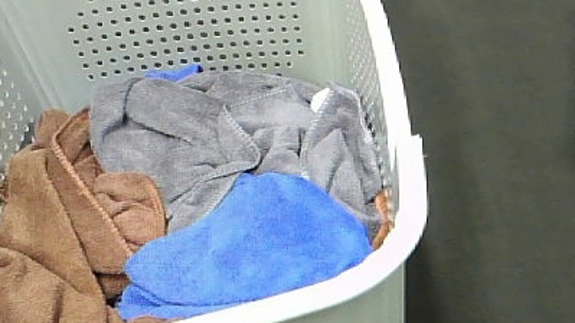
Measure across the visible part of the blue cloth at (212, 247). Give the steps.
True span ~ 13.7 cm
Endpoints: (126, 272), (346, 209)
Span in the image = sqrt((346 - 126)**2 + (272 - 209)**2) = 229 px
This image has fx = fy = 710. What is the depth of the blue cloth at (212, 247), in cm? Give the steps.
Depth = focal length * true span / span in the image = 710 * 13.7 / 229 = 42.5 cm
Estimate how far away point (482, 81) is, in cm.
60.8
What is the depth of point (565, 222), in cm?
49.3
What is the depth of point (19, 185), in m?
0.449
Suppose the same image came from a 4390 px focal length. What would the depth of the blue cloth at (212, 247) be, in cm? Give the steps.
Depth = focal length * true span / span in the image = 4390 * 13.7 / 229 = 262.6 cm
